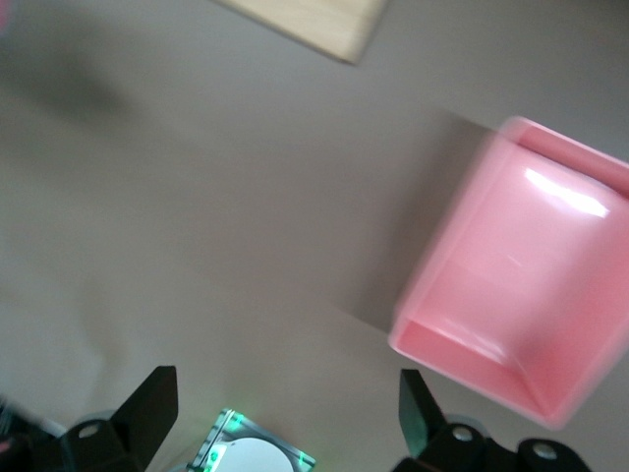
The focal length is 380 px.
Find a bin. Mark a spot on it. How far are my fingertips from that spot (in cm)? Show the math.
Where the fingertips would meet: pixel (291, 376), depth ≈ 16.4 cm
Bin: pixel (520, 284), depth ≈ 54.8 cm
Ahead = object depth − fingertip depth = 54.8 − 16.4 = 38.4 cm
Right of the fingertips ≈ 30.6 cm
Down from the fingertips ≈ 0.9 cm
Total distance = √(ahead² + right² + down²) = √(38.4² + 30.6² + 0.9²) = 49.1 cm
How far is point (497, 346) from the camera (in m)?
0.576
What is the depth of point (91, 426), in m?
0.107
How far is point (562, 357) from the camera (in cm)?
52.4
